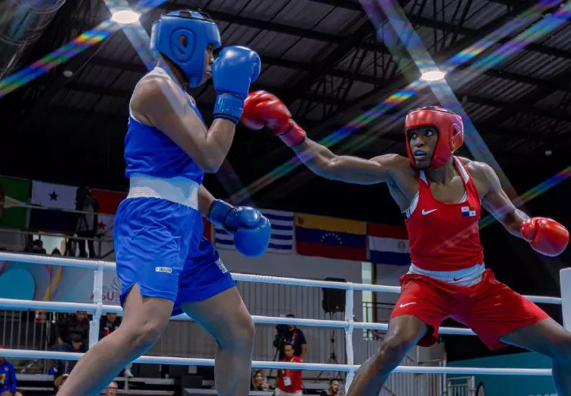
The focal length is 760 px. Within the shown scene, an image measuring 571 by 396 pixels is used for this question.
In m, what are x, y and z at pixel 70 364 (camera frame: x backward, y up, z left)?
(-8.55, -1.87, 2.42)

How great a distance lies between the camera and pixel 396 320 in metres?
2.98

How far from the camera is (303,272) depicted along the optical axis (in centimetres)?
1474

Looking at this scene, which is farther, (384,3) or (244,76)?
(384,3)

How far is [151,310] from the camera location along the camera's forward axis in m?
2.10

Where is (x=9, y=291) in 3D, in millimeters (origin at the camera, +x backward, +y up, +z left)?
(-10625, -1299, 3843)

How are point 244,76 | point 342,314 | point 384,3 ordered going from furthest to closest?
point 342,314 → point 384,3 → point 244,76

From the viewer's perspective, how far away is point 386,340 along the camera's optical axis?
2910 millimetres

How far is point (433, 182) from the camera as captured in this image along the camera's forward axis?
128 inches

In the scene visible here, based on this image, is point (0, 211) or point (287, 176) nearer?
point (0, 211)

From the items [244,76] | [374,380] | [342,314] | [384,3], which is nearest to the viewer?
[244,76]

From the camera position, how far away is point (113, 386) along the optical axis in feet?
22.2

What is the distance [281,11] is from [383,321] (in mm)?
6733

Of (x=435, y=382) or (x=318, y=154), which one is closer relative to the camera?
(x=318, y=154)

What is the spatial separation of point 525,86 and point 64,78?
7.87m

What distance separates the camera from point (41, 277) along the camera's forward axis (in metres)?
11.0

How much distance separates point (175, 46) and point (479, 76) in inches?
443

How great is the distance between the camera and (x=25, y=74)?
11.1m

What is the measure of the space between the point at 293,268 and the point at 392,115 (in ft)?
11.5

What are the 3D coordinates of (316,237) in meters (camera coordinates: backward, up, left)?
(-14.88, -0.77, -0.61)

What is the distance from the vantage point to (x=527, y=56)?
12.5 m

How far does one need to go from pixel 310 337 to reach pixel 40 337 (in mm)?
4672

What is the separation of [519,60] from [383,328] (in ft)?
31.3
